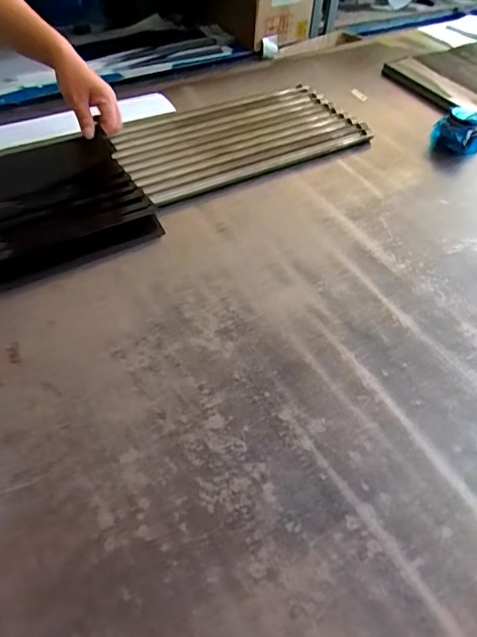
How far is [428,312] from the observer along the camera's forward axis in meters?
0.603

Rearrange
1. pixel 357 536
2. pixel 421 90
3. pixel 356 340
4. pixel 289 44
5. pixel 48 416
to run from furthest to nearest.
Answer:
pixel 289 44, pixel 421 90, pixel 356 340, pixel 48 416, pixel 357 536

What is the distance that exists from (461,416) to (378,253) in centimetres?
24.5

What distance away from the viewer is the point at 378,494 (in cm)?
45.8

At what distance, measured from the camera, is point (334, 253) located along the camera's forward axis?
25.96 inches

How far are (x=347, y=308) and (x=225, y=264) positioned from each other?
163mm

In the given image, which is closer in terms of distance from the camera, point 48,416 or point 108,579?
point 108,579

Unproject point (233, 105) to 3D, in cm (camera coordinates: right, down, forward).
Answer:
(-1.0, -37.6, 87.6)

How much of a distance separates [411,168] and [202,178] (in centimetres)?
34.2

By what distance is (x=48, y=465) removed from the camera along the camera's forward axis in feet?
1.513

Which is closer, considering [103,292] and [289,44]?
[103,292]

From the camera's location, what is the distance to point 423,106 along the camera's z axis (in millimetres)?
963

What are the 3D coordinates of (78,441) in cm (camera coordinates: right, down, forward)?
(-14.8, 11.3, 47.8)

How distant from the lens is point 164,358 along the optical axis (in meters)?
0.546

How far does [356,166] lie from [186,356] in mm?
457

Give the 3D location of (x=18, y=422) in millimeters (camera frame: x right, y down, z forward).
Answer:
(-207, 97, 484)

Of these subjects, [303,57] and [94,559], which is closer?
[94,559]

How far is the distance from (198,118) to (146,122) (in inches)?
3.45

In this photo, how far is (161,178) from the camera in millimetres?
748

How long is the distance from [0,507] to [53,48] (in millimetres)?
592

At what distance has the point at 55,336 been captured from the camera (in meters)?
0.555

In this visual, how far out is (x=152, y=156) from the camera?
0.769 metres

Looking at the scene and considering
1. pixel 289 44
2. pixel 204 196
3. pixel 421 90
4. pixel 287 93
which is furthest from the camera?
pixel 289 44
